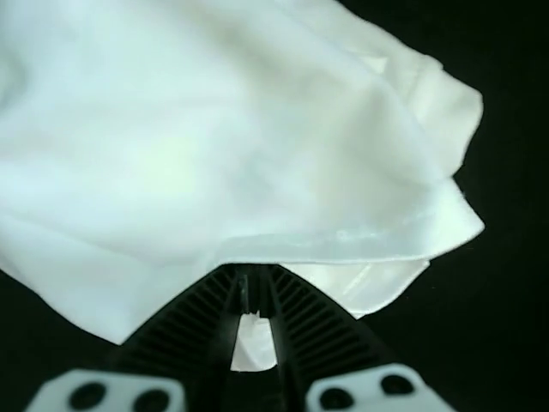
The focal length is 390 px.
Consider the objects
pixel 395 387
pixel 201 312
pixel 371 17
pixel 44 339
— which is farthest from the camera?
pixel 44 339

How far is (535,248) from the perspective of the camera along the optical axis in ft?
0.615

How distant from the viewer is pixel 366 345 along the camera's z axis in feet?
0.288

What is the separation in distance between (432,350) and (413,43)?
15.3 cm

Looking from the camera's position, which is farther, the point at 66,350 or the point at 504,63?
the point at 66,350

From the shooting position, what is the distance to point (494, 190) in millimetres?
179

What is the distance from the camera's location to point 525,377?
211mm

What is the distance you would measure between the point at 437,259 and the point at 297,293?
4.36 inches

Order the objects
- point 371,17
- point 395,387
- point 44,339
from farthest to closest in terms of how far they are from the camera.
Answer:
1. point 44,339
2. point 371,17
3. point 395,387

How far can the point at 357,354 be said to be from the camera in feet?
0.281

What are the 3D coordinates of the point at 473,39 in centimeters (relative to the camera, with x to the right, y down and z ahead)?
(8.3, -6.5, 16.0)

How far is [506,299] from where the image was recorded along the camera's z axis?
7.72 inches

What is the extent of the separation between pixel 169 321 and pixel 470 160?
147 millimetres

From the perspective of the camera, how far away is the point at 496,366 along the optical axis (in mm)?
209

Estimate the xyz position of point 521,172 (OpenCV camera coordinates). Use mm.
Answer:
(114, -13, 176)

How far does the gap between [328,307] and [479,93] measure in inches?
4.83

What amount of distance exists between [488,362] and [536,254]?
0.065m

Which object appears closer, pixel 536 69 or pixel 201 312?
pixel 201 312

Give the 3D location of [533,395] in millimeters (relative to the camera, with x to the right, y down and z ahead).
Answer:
(147, 109, 215)

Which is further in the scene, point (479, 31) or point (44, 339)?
point (44, 339)

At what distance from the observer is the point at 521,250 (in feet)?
0.617

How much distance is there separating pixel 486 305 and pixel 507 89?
105mm

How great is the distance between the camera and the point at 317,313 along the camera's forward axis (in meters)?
0.098
